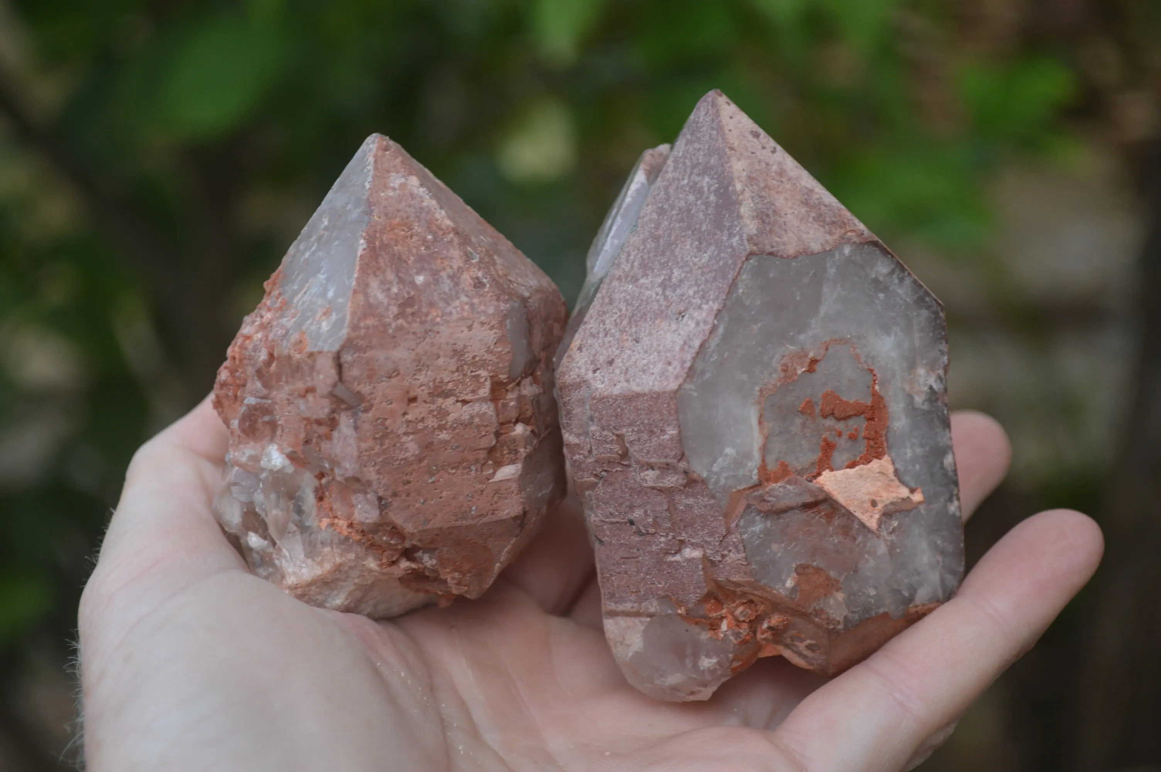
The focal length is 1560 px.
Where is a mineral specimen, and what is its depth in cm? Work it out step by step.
Position in the image: (757, 422)
Endpoints: (715, 92), (780, 654)
Size in the image = √((780 - 715)² + (654 - 92)²) = 566 px
Actual size ≈ 8.6 cm
Distance from the camera = focal length · actual size / size in the image = 1560 · 8.6 / 566 = 23.7 cm
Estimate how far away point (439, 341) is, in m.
0.235
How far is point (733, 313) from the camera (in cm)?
23.1
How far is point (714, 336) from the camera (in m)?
0.231
